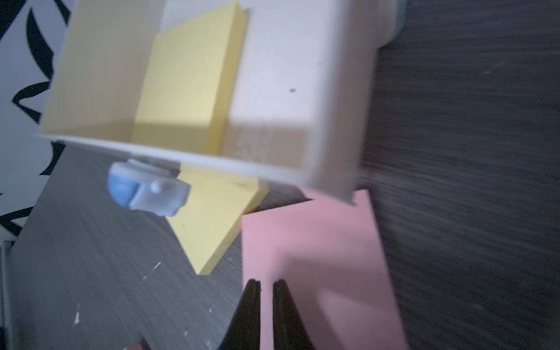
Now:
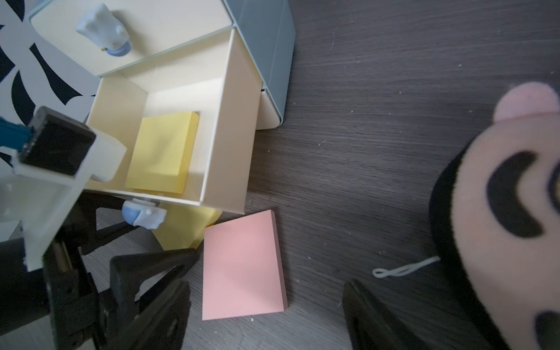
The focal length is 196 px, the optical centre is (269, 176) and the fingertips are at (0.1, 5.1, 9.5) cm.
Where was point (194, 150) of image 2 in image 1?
[239, 80]
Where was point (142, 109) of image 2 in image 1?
[157, 27]
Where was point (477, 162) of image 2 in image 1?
out of view
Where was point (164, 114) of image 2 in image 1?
[189, 19]
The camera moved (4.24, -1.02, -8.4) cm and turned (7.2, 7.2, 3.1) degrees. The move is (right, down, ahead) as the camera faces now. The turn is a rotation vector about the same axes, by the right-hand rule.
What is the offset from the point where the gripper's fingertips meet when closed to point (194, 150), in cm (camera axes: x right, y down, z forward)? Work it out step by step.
In image 1: (239, 80)
Lens distortion: small
With the camera's turn undone = (239, 80) rotated by (-7.2, -7.2, -3.1) degrees = (211, 109)
Disparity in y = 109 − 150 = -41 px
Pixels from centre = 109 − 176 = -67 px
Depth = (focal length × move down − pixels from centre × move ahead) ÷ disparity = (196 × (-1.02) − (-67) × (-8.4)) ÷ (-41) = (-199.92 − 562.8) ÷ (-41) = -762.72 ÷ (-41) = 18.6 cm
Right of the camera ≈ -7.1 cm
Down from the camera ≈ -2.3 cm
From the fingertips = (right, down, depth) − fingertips = (-7.1, -2.3, 18.6) − (0.1, 5.1, 9.5) = (-7.2, -7.4, 9.1) cm
Between the fingers? no
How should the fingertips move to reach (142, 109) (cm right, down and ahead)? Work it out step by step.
In image 1: (157, 27)
Lens distortion: small
With the camera's turn undone = (157, 27) rotated by (-7.2, -7.2, -3.1) degrees = (126, 59)
Disparity in y = 59 − 109 = -50 px
Pixels from centre = 59 − 176 = -117 px
Depth = (focal length × move down − pixels from centre × move ahead) ÷ disparity = (196 × (-1.02) − (-117) × (-8.4)) ÷ (-50) = (-199.92 − 982.8) ÷ (-50) = -1182.72 ÷ (-50) = 23.7 cm
Right of the camera ≈ -15.4 cm
Down from the camera ≈ -7.6 cm
From the fingertips = (right, down, depth) − fingertips = (-15.4, -7.6, 23.7) − (0.1, 5.1, 9.5) = (-15.5, -12.7, 14.2) cm
Between the fingers? no
